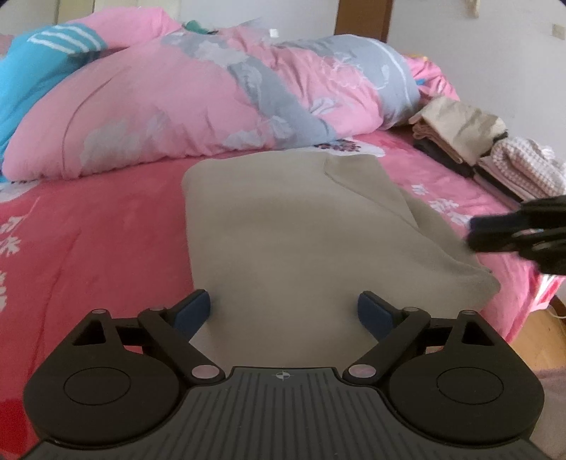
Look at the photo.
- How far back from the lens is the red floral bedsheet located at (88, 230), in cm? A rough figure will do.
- ~22 cm
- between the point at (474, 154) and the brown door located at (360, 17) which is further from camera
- The brown door located at (360, 17)
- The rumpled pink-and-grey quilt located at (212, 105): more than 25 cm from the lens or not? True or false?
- True
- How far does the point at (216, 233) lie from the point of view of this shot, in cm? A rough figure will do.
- ~17 cm
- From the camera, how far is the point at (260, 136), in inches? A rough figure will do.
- ~17 in
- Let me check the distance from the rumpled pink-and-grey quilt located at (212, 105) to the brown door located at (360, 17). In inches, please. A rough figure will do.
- ~98 in
